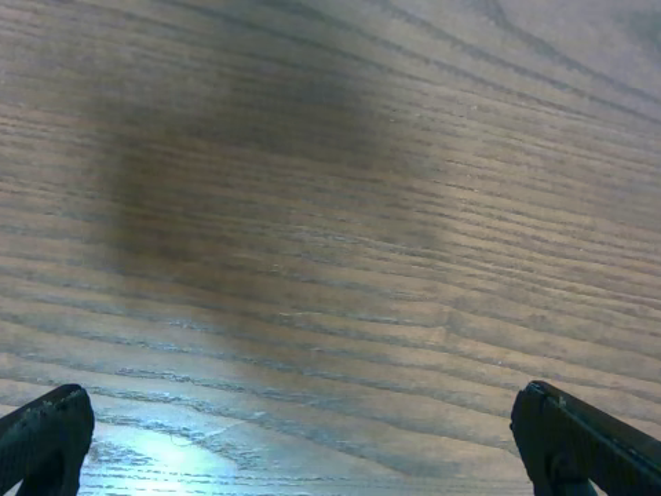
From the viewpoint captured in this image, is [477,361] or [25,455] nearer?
[25,455]

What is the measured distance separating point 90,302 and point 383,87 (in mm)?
168

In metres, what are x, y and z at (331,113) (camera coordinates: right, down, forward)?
(0.000, -0.064, 0.215)

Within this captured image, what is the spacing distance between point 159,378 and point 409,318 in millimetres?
117

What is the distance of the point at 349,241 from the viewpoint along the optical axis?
21.3 cm

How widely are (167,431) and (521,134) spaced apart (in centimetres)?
22.6

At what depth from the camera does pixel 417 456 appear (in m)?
0.213

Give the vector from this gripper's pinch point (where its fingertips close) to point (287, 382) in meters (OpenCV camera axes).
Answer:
(-0.013, 0.027, 0.105)

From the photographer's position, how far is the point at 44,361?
176mm

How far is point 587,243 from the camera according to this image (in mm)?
247

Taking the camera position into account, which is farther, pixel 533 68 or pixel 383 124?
pixel 533 68

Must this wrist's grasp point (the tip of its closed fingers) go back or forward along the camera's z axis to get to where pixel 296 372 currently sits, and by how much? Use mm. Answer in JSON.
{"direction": "forward", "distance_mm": 107}

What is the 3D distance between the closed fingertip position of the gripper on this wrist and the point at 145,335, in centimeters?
11.7

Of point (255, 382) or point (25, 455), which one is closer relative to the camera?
point (25, 455)

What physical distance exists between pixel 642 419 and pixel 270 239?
0.727ft

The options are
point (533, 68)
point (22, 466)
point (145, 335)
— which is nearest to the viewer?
point (22, 466)

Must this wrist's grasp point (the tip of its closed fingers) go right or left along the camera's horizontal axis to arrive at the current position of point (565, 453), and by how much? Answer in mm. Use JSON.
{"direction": "right", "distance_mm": 47}

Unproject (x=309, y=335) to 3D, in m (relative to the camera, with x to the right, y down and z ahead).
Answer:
(-0.010, 0.040, 0.204)

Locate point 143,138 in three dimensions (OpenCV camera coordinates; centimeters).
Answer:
(-8.2, -4.8, 19.2)

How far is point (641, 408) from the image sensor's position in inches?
9.75

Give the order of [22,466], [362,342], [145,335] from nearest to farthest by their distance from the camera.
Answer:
1. [22,466]
2. [145,335]
3. [362,342]

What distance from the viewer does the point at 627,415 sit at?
245 mm

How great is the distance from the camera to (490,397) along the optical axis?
22.5 cm

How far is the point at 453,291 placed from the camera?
0.224m

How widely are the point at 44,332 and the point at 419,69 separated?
21.2cm

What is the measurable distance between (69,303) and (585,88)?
284 millimetres

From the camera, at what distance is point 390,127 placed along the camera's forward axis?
22.3 centimetres
